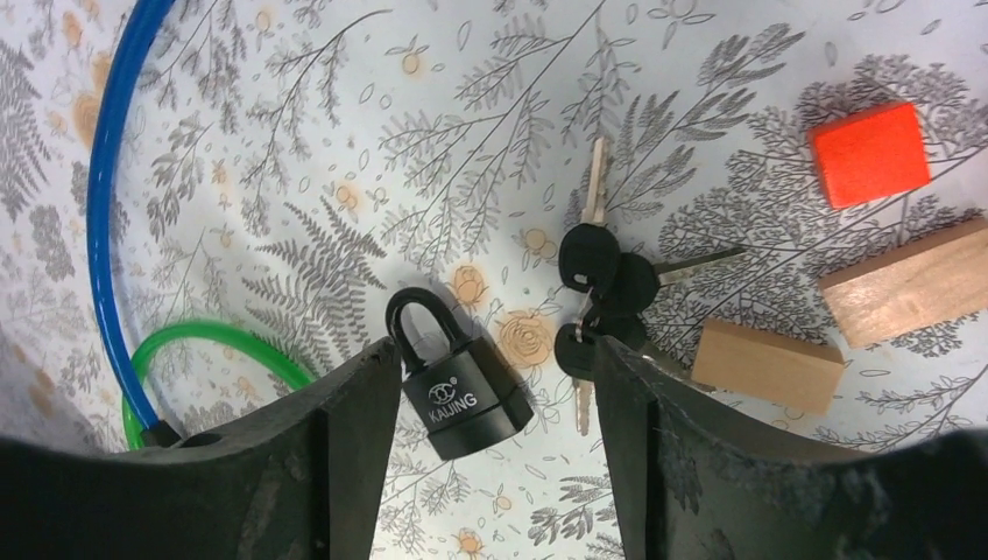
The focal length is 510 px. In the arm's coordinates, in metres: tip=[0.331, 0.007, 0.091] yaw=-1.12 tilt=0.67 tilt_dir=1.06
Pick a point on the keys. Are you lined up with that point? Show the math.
Keys: at (600, 286)
Where the gripper would land, going straight down: (573, 273)
Gap right in the image ≈ 0.013 m
Gap up in the image ≈ -0.004 m
Image right, in the arm's axes = (cos(yaw), sin(yaw)) = (cos(-1.12), sin(-1.12)) = (0.436, -0.900)
Image up, in the arm's axes = (-sin(yaw), cos(yaw)) = (0.900, 0.436)
Move = gap right · image right + gap up · image up = 0.013 · (0.436, -0.900) + (-0.004) · (0.900, 0.436) = (0.002, -0.013) m
Target = tip + move = (0.331, 0.007) + (0.002, -0.013) = (0.333, -0.006) m
Length of the move = √(0.002² + (-0.013)²) = 0.013 m
Lined up (within 0.02 m)? 0.013 < 0.02, so yes
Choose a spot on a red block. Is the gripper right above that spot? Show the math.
Red block: at (870, 153)
Where the gripper would land, going straight down: (573, 273)
Gap right in the image ≈ 0.095 m
Gap up in the image ≈ 0.053 m
Image right, in the arm's axes = (cos(yaw), sin(yaw)) = (cos(-1.12), sin(-1.12)) = (0.436, -0.900)
Image up, in the arm's axes = (-sin(yaw), cos(yaw)) = (0.900, 0.436)
Move = gap right · image right + gap up · image up = 0.095 · (0.436, -0.900) + 0.053 · (0.900, 0.436) = (0.089, -0.062) m
Target = tip + move = (0.331, 0.007) + (0.089, -0.062) = (0.420, -0.055) m
Length of the move = √(0.089² + (-0.062)²) = 0.108 m
Lined up (within 0.02 m)? 0.108 ≥ 0.02, so no
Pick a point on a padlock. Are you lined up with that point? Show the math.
Padlock: at (463, 391)
Where the gripper would land, going straight down: (573, 273)
Gap right in the image ≈ -0.048 m
Gap up in the image ≈ -0.062 m
Image right, in the arm's axes = (cos(yaw), sin(yaw)) = (cos(-1.12), sin(-1.12)) = (0.436, -0.900)
Image up, in the arm's axes = (-sin(yaw), cos(yaw)) = (0.900, 0.436)
Move = gap right · image right + gap up · image up = -0.048 · (0.436, -0.900) + (-0.062) · (0.900, 0.436) = (-0.077, 0.016) m
Target = tip + move = (0.331, 0.007) + (-0.077, 0.016) = (0.254, 0.023) m
Length of the move = √((-0.077)² + 0.016²) = 0.079 m
Lined up (within 0.02 m)? 0.079 ≥ 0.02, so no
